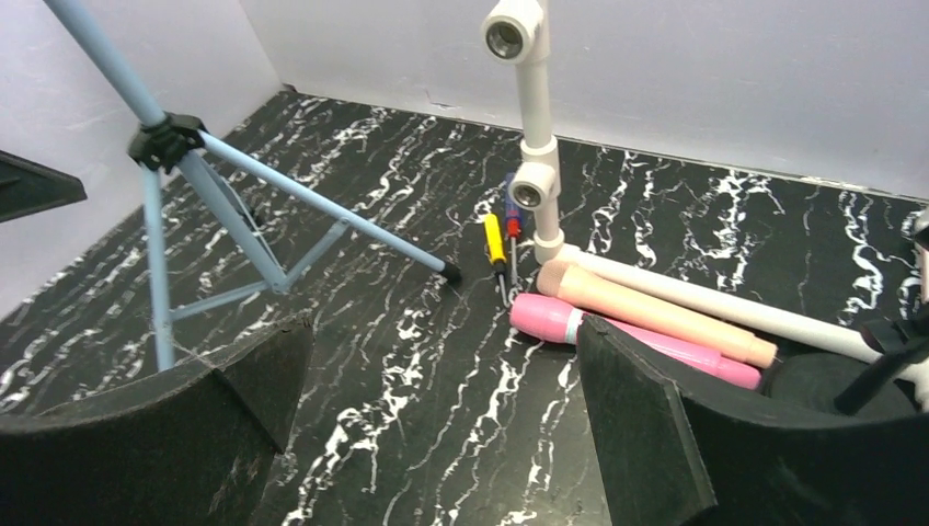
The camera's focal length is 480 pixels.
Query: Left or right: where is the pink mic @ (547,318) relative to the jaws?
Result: Right
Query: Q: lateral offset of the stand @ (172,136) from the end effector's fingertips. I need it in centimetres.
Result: Left: 23.1cm
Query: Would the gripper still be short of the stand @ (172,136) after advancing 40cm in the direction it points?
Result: No
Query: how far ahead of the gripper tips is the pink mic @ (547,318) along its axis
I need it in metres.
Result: 0.187m
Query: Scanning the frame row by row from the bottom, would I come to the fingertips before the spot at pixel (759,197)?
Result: Yes
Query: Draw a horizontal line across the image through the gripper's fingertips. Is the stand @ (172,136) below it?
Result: No
